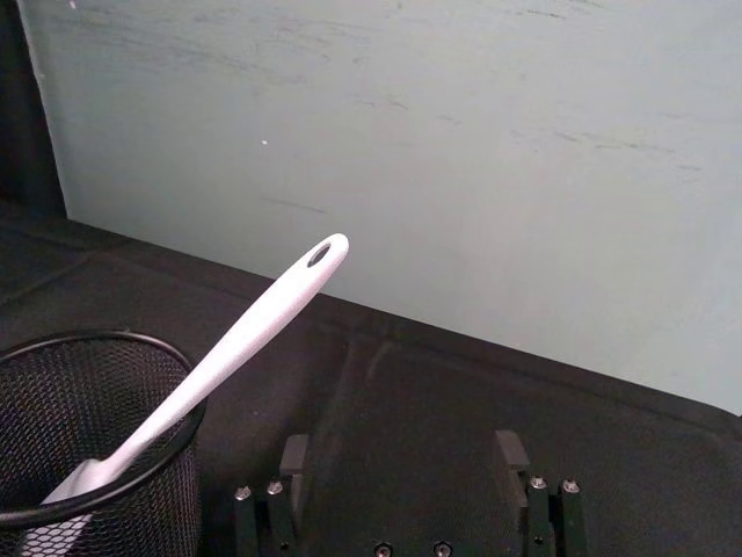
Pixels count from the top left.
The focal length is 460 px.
Measure the width of the handle from the image. In mm, please.
11 mm

Depth to the handle, please. In mm, please.
156 mm

